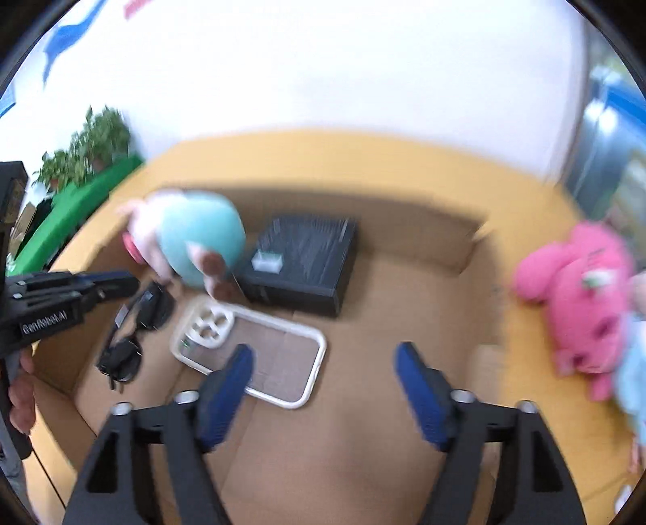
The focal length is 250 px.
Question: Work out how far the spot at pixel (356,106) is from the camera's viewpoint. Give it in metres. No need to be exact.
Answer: 0.56

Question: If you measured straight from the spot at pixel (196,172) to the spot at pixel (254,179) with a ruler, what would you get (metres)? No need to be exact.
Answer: 0.20

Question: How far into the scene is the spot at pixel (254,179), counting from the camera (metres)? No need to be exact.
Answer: 0.44

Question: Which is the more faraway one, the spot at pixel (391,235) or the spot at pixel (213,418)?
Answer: spot at pixel (391,235)

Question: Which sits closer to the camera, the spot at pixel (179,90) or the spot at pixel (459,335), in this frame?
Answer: spot at pixel (459,335)

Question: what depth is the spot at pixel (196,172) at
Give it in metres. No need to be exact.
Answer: 0.50

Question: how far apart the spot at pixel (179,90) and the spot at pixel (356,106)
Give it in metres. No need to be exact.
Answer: 0.65

